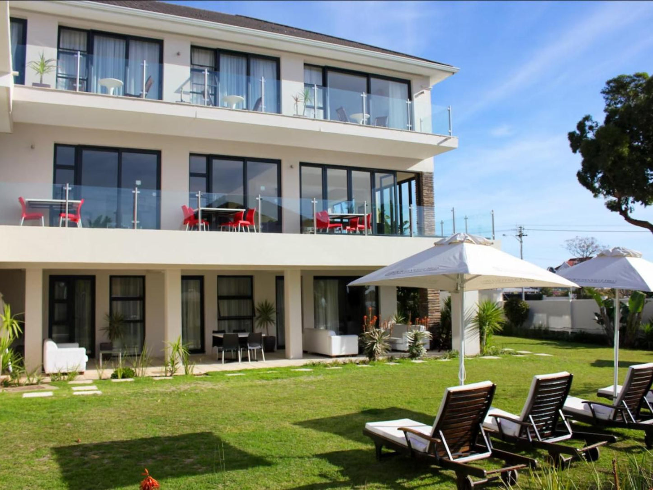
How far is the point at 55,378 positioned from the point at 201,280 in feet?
21.0

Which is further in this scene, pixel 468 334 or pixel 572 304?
pixel 572 304

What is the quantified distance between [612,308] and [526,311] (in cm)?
507

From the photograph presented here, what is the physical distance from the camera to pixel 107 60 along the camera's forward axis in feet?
52.6

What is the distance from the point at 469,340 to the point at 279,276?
6.64 metres

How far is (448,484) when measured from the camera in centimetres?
636

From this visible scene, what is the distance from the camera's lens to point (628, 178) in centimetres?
2422

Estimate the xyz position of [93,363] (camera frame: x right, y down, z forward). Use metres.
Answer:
(-6.53, 3.34, 16.67)

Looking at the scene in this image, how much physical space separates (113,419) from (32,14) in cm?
1205

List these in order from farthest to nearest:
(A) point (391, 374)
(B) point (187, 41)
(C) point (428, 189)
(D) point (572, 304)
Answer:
(D) point (572, 304)
(C) point (428, 189)
(B) point (187, 41)
(A) point (391, 374)

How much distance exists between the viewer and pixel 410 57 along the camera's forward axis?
2181 centimetres

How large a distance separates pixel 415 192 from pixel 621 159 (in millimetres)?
9554

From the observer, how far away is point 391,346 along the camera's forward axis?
19.9m

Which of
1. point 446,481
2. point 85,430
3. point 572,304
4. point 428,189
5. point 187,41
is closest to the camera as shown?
point 446,481

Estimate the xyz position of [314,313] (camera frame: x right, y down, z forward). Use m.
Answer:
(-0.41, 2.38, 20.58)

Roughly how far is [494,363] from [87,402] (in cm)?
1057

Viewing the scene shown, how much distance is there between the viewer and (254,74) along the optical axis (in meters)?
18.8

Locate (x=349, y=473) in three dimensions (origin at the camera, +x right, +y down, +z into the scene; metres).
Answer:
(0.25, 2.54, 6.62)

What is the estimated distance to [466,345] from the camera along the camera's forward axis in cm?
1861

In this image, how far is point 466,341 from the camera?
1863 cm

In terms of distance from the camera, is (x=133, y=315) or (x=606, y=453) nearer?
(x=606, y=453)

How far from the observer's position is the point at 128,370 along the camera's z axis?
14061 millimetres

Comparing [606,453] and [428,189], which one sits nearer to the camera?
[606,453]
